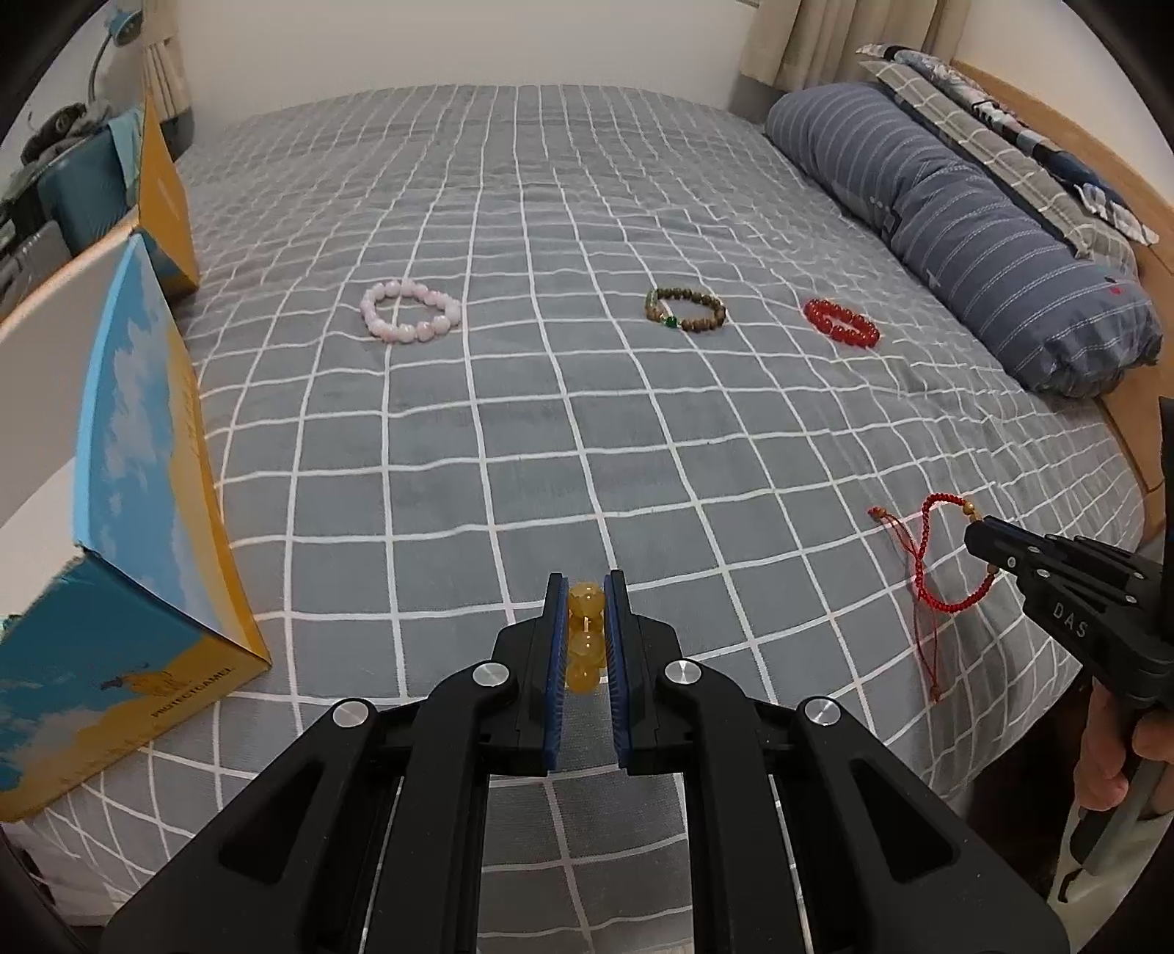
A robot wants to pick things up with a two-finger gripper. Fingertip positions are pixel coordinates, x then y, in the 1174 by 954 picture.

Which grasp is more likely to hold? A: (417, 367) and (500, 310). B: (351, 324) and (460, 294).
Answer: B

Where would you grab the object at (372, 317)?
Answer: [[381, 346], [429, 283]]

